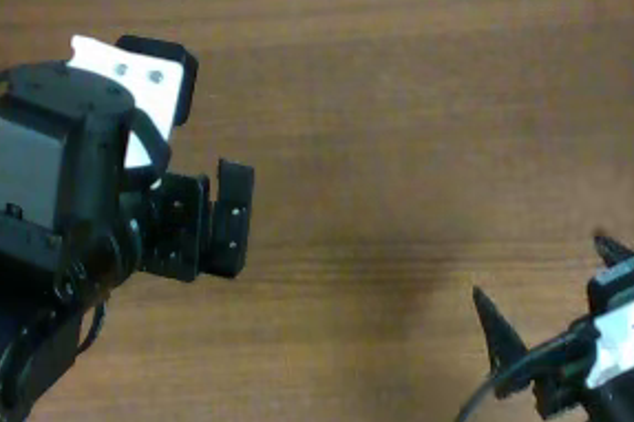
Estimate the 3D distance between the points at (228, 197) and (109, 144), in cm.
13.7
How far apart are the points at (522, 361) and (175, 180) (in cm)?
26.8
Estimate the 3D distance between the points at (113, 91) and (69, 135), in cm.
4.7
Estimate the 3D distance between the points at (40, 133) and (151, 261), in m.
0.17
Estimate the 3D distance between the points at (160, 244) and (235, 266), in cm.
4.6
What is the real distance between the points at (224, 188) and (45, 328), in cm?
17.7
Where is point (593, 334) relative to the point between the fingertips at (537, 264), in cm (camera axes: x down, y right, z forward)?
4.8, 2.0, -6.5
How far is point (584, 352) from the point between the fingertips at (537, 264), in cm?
9.3
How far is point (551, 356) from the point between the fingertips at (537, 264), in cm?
9.3
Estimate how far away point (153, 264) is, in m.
0.58
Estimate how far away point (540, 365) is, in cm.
66.7
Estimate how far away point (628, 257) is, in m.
0.71
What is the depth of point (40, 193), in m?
0.43
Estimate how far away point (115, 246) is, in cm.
51.2
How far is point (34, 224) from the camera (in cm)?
44.0
